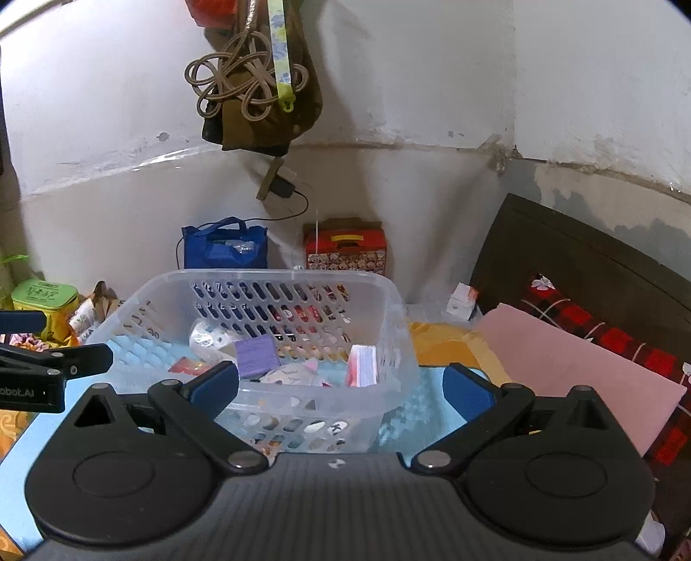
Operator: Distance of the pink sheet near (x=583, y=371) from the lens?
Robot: 20.8 inches
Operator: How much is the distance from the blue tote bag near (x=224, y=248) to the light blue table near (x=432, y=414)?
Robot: 27.6 inches
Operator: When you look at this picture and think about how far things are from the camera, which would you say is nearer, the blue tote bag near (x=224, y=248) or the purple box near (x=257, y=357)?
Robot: the purple box
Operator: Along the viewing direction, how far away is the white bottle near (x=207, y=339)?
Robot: 13.6 inches
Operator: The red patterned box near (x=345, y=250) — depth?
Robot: 39.2 inches
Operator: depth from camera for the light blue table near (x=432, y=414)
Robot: 12.7 inches
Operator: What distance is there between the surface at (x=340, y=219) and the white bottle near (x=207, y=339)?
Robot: 28.9 inches
